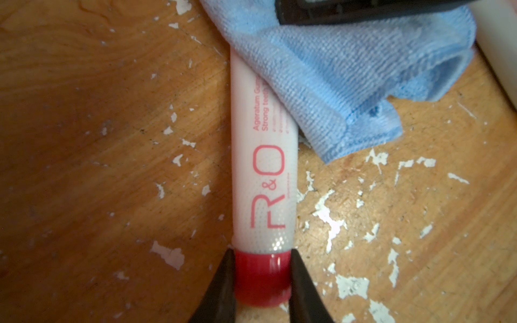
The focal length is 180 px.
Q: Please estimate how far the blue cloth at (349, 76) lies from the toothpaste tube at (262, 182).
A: 6.4 centimetres.
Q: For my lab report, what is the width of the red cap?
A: 2.2 centimetres.
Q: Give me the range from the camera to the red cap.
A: 7.8 centimetres.
